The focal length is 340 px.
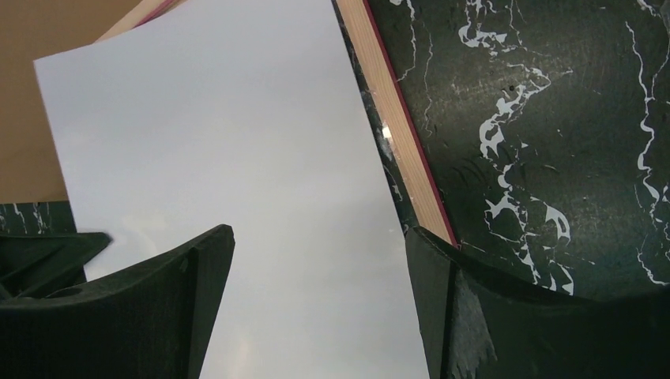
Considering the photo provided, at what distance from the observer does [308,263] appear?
0.323 m

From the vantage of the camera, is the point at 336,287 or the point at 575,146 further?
the point at 336,287

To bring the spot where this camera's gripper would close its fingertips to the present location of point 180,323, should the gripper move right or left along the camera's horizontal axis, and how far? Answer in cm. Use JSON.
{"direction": "left", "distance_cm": 3.7}

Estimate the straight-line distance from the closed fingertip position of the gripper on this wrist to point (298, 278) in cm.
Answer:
19.4

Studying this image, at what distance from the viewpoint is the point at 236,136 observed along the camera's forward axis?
0.329 m

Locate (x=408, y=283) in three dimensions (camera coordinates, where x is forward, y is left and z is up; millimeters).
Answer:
(288, -61, -76)

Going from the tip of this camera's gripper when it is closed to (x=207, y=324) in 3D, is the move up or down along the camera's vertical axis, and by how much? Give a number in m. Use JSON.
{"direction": "down", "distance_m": 0.029}

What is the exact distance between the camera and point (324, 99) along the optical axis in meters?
0.288

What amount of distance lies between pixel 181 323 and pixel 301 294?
24.2 cm

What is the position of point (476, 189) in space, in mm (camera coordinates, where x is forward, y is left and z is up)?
(255, -105, 3)

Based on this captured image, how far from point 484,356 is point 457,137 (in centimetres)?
20.4

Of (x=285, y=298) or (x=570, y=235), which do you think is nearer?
(x=570, y=235)

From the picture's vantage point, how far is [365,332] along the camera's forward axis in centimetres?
31.2

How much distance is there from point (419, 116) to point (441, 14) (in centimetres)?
7.2

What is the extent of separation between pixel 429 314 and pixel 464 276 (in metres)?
0.034

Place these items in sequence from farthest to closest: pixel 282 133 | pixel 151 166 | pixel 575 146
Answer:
pixel 151 166 > pixel 282 133 > pixel 575 146

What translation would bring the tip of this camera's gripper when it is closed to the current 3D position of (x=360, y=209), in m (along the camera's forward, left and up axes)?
(0.144, -0.029, 0.003)

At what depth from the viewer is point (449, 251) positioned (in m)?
0.109

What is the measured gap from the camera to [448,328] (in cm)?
9.6

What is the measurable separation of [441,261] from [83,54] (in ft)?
1.422

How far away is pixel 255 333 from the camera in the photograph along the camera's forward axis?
0.362 m

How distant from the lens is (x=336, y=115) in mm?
287

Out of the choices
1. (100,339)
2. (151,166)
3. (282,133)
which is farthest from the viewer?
(151,166)

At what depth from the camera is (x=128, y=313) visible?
7.4cm

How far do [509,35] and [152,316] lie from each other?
0.846ft

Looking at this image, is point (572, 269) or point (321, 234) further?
point (321, 234)

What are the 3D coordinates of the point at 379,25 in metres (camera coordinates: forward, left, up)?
(0.261, -0.034, 0.128)
